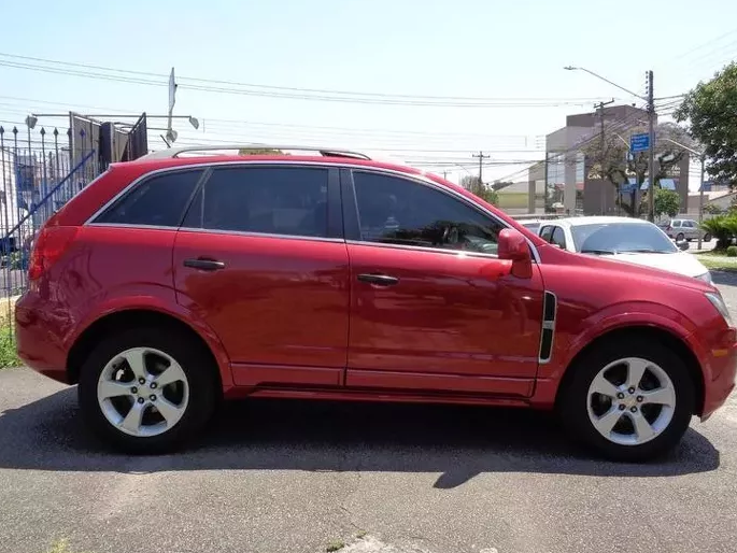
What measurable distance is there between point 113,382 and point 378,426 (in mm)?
1833

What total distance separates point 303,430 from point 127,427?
1185 millimetres

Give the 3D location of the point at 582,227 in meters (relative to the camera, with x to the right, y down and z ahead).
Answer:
(3.16, -0.72, 9.91)

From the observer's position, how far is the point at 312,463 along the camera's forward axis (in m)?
4.14

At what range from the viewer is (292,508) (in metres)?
3.52

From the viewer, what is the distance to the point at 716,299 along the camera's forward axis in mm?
4344

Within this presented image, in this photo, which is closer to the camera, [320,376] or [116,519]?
[116,519]

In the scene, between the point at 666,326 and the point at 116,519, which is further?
the point at 666,326

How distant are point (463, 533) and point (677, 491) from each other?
4.60ft

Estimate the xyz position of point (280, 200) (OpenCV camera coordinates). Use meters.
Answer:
(-0.57, -0.49, 4.33)

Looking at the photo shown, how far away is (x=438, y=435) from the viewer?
4.68m

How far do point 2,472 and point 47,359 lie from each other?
0.70m

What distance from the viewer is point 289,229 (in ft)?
14.0

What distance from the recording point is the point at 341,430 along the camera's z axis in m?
4.75

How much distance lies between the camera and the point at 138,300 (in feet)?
13.5

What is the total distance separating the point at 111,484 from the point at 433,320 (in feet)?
6.79

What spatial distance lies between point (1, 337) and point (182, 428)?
4.10 meters

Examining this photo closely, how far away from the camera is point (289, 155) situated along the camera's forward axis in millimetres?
4469

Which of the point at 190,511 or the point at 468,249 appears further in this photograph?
the point at 468,249

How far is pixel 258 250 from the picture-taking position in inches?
163

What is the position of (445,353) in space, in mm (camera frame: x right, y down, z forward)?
(476, 473, 4137)
